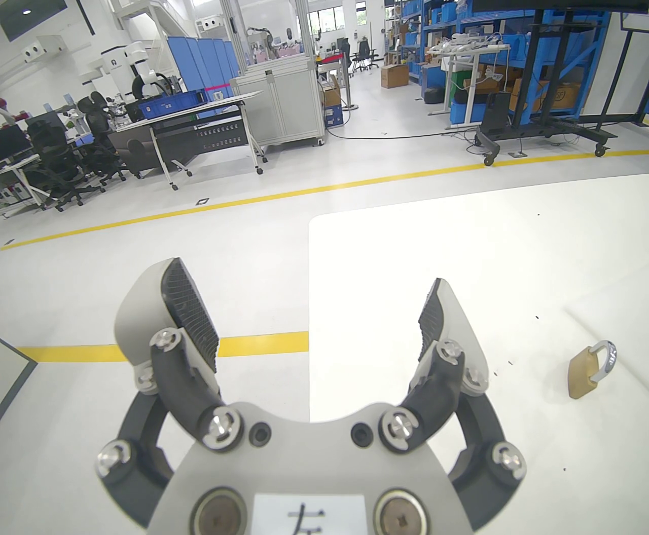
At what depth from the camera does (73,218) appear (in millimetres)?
2941

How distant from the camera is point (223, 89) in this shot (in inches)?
109.40

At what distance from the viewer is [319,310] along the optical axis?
0.354 metres

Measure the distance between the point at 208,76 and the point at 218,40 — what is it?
2.500 feet

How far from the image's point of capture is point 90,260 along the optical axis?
6.800 feet

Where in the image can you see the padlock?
[587, 373]

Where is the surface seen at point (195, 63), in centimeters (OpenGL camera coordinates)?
(-270.0, 460.1, -516.6)

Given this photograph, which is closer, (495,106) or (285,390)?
(285,390)

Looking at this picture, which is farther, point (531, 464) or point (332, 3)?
point (332, 3)

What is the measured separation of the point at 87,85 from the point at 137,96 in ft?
3.446

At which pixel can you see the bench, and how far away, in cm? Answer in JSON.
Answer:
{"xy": [482, 253], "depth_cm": 37.4}

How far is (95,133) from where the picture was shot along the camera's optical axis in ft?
11.115

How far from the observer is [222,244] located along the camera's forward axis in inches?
73.61

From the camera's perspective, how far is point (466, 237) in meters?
0.403

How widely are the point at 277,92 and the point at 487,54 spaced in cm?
222.9

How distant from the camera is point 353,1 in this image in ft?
17.196

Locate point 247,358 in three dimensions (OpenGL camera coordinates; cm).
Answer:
(-32.0, -43.0, -113.2)

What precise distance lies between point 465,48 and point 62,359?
12.991ft

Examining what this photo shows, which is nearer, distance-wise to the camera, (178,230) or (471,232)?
(471,232)
